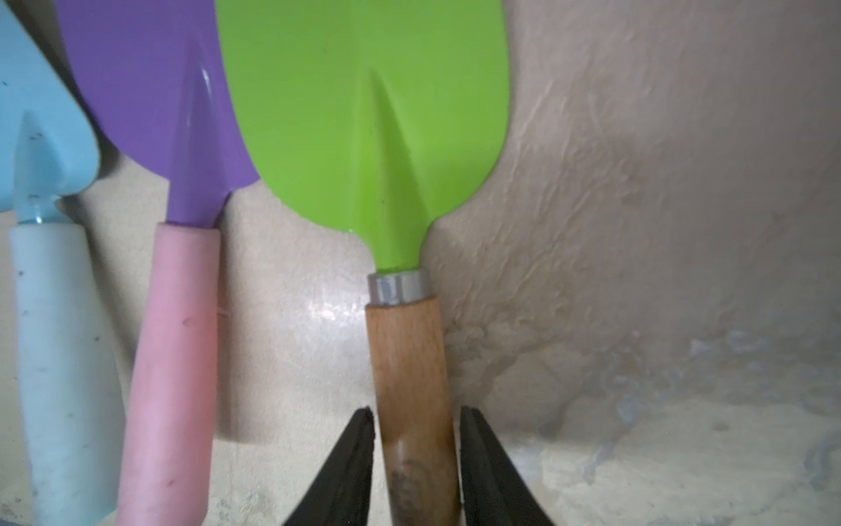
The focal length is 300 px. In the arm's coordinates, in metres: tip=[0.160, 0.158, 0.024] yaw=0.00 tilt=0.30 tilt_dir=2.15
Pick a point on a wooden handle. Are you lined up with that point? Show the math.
Wooden handle: pixel (410, 377)
Spot straight below the gripper: (416, 428)
Gap right in the picture ≈ 0.000 m
Gap up in the picture ≈ 0.024 m
Picture right, in the arm's axes = (cos(yaw), sin(yaw)) = (cos(0.00), sin(0.00)) = (1.000, 0.000)
Picture up, in the arm's axes = (-sin(yaw), cos(yaw)) = (0.000, 1.000)
Move = gap right × picture right + gap up × picture up = 0.000 × (1.000, 0.000) + 0.024 × (0.000, 1.000) = (0.000, 0.024) m
Target = tip + move = (0.160, 0.158) + (0.000, 0.024) = (0.160, 0.182) m
Length of the move = √(0.000² + 0.024²) = 0.024 m
Lined up (within 0.02 m)? 0.024 ≥ 0.02, so no
